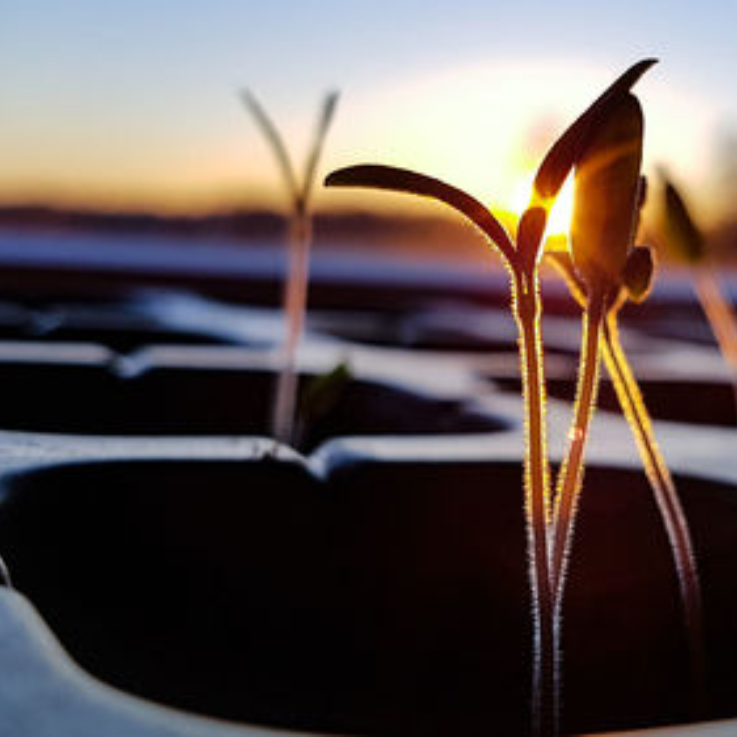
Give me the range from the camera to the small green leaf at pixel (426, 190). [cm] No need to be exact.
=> 16
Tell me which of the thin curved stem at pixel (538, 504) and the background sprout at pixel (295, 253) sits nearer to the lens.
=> thin curved stem
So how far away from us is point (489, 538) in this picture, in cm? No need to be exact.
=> 24
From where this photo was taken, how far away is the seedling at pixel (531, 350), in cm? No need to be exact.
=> 16
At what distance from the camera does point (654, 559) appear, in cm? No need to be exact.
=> 24
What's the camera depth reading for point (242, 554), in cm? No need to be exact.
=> 22
